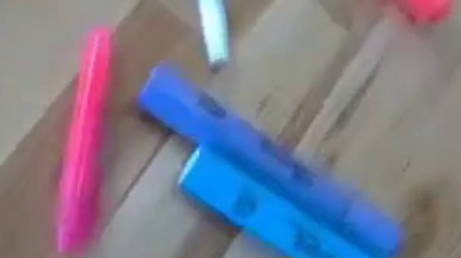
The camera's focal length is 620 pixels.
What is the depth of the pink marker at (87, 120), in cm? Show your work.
Actual size ≈ 8.9 cm
Opposite edges: (74, 255), (97, 27)
Size in the image = sqrt((97 - 74)^2 + (255 - 27)^2) = 229 px
Distance from the camera = focal length * actual size / size in the image = 620 * 8.9 / 229 = 24.1 cm
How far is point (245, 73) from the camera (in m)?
0.257
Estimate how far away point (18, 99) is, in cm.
23.1
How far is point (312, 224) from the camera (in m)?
0.236
